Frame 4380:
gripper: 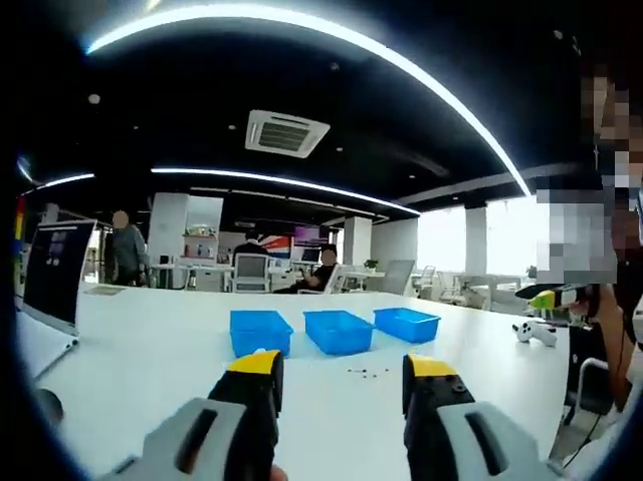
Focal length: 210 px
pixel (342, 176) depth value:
382 cm
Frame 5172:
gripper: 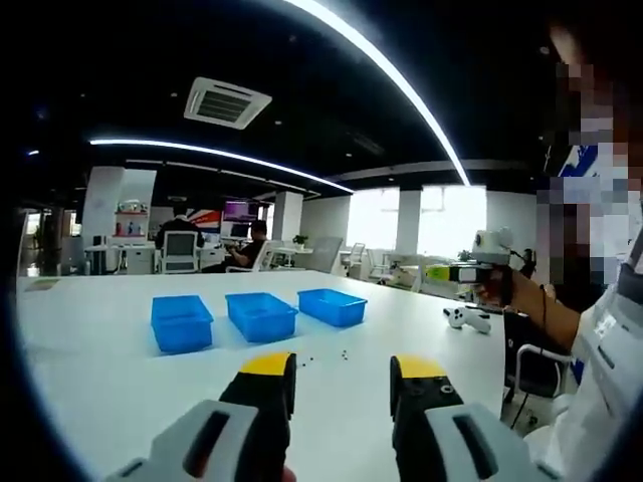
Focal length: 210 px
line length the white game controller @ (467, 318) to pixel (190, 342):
65 cm
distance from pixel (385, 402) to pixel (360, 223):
519 cm
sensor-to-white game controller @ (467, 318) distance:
50 cm
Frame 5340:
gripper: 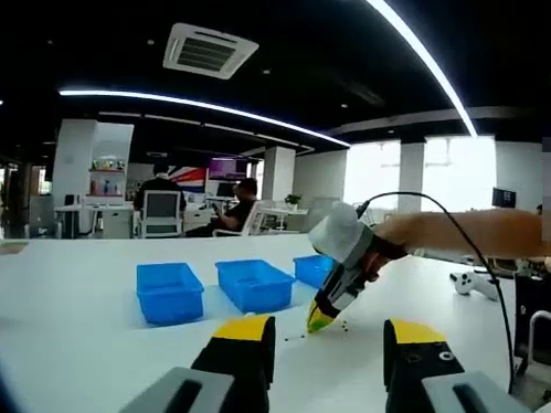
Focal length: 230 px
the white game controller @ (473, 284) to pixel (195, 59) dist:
290 cm
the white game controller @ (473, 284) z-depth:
40 cm
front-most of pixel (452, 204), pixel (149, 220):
pixel (149, 220)
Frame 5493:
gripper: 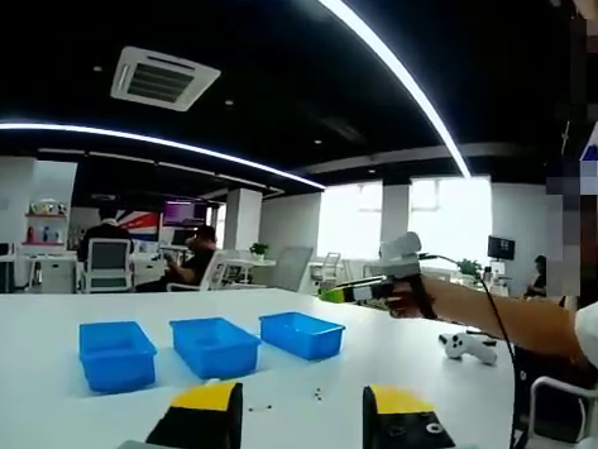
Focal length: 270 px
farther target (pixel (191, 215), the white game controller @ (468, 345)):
pixel (191, 215)
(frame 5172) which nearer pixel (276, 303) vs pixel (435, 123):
pixel (276, 303)
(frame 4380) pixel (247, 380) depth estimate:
8 cm
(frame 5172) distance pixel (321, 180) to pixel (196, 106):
339 cm
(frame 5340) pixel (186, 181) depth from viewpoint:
541 cm
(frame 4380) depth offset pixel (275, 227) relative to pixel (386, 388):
489 cm
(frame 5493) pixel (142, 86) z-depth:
201 cm
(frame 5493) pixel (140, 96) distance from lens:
217 cm
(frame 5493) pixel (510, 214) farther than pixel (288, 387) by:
309 cm
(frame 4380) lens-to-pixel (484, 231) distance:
388 cm
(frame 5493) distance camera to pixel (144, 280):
262 cm
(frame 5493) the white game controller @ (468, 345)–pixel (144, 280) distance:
305 cm
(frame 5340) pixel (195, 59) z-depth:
214 cm
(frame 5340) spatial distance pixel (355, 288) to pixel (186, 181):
565 cm
